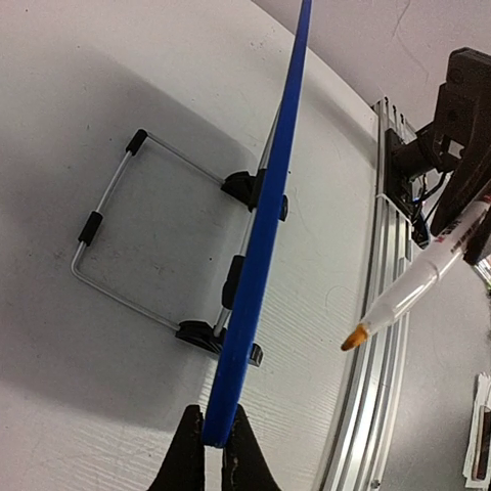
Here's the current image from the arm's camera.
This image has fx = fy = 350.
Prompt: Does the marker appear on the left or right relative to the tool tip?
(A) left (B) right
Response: B

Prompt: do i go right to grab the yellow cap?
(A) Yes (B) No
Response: A

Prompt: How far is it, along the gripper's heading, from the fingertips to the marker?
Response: 0.012m.

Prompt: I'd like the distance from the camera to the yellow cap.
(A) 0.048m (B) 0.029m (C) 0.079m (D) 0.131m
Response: C

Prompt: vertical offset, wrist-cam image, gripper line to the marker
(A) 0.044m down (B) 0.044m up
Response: B

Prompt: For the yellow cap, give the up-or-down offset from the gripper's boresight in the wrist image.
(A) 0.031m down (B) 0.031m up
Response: B

